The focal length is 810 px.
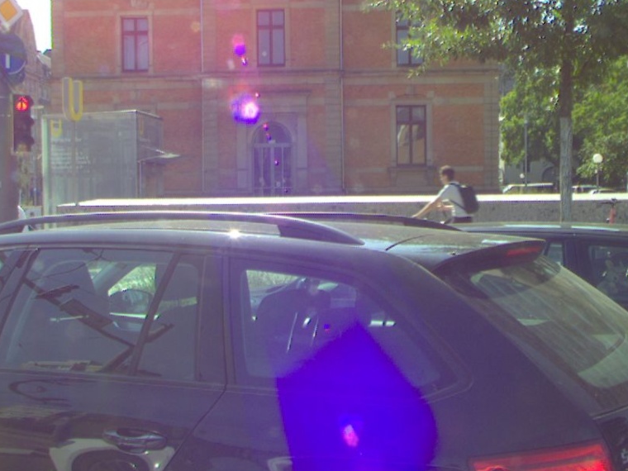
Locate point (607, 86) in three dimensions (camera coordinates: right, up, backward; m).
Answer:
(2.81, 1.38, -7.87)

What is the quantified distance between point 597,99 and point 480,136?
28.2 meters

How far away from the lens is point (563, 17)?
741cm

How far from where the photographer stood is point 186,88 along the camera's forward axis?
3603cm

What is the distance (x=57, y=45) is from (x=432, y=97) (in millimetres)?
16958

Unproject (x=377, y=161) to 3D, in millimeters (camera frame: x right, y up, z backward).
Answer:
(2767, 3184, -36118)

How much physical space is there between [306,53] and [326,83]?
5.14 feet

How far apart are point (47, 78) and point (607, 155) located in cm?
2776

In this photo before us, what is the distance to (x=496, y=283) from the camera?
2.23 metres

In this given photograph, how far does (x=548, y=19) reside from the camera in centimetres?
759

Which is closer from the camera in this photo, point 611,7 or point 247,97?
point 611,7

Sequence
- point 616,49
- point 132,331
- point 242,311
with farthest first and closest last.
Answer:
point 616,49, point 132,331, point 242,311

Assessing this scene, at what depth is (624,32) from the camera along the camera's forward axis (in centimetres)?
665

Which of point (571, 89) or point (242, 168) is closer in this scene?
point (571, 89)

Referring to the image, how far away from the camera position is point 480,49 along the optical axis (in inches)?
331

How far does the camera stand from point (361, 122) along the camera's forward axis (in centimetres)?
3605

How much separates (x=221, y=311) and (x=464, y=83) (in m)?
33.5

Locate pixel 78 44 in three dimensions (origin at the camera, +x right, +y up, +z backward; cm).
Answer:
(-1063, 831, -3606)

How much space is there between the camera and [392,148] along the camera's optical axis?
36069 mm

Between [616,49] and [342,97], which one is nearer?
[616,49]

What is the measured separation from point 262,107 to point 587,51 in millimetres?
28536

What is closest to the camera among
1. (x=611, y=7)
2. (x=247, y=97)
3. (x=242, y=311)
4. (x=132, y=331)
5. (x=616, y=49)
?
(x=242, y=311)

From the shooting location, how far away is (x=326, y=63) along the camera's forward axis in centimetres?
3518
